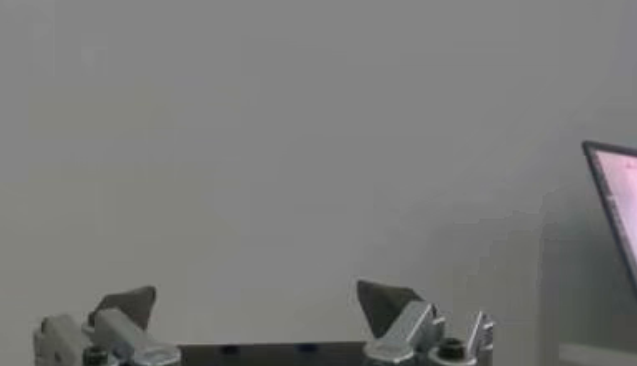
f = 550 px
Tell me which of point 559,110 and point 627,229 sits nearer to the lens.

Point 627,229.

Could you tell me how far apart point 559,110 and point 150,68 really are? [centimeters]

Roughly 54.3 cm.

Depth ordering question: point 470,290 in front of point 191,146 relative to the camera? Write 1 for yes and 0 for no.

0

